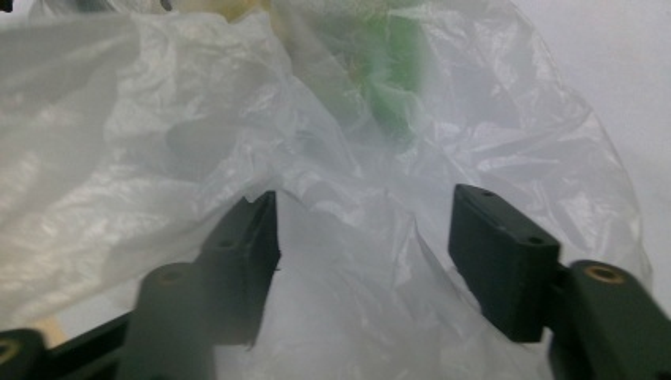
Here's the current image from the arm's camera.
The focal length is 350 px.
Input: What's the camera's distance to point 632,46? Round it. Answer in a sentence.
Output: Looking through the camera, point 632,46 is about 8 inches away.
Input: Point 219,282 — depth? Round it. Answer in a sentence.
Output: In camera coordinates, point 219,282 has a depth of 3 inches.
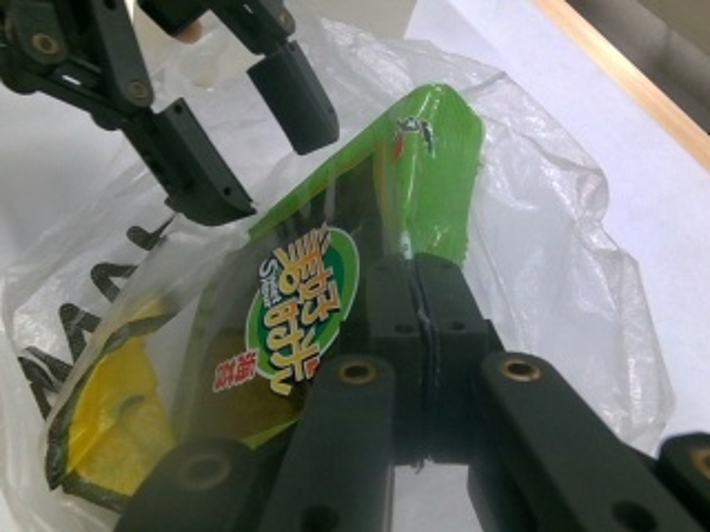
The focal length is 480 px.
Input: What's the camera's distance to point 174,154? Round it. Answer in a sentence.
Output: Looking through the camera, point 174,154 is about 6 inches away.
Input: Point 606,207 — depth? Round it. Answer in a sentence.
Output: In camera coordinates, point 606,207 has a depth of 12 inches.
